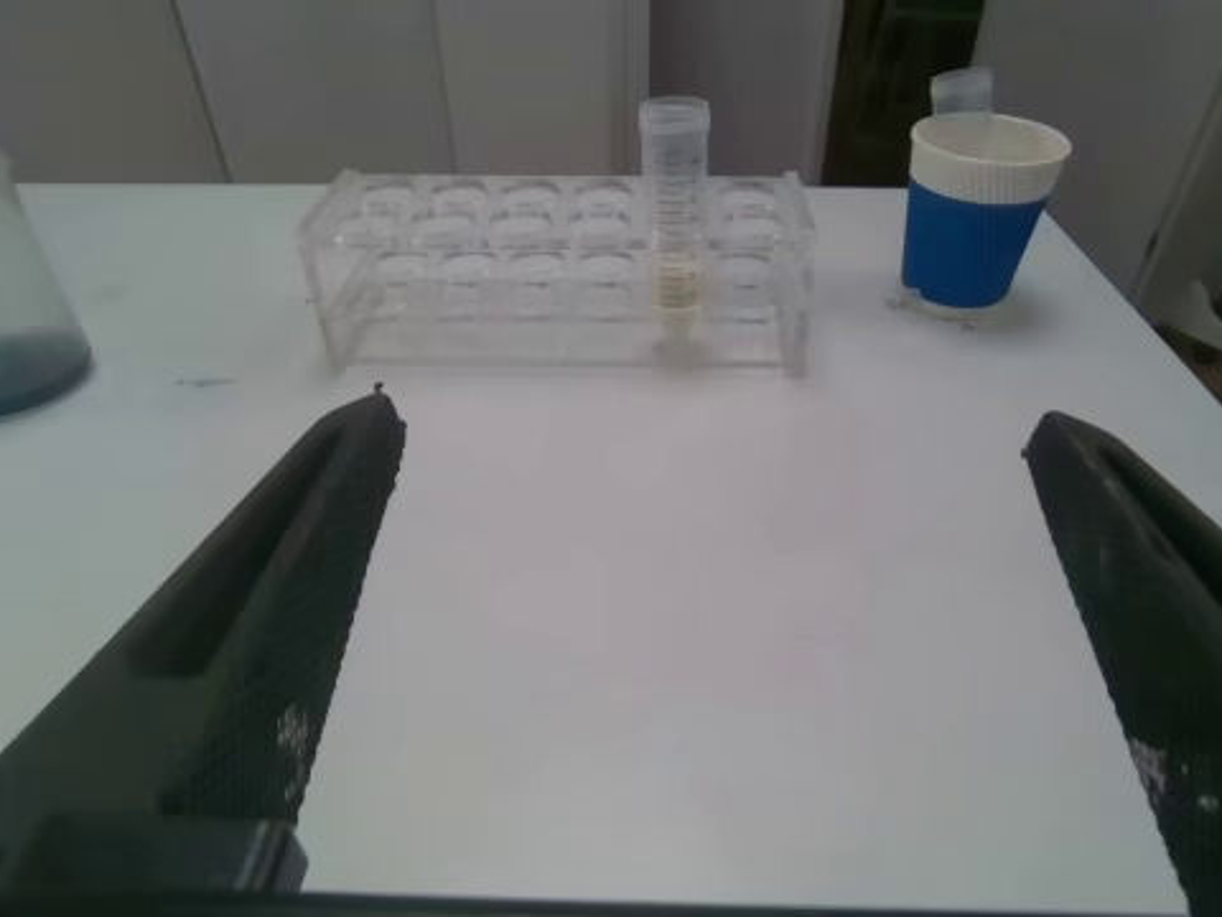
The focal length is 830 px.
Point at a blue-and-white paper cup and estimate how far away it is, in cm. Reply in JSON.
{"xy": [971, 263], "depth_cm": 43.3}
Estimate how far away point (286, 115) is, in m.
1.33
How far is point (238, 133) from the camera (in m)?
1.36
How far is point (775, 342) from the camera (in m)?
0.43
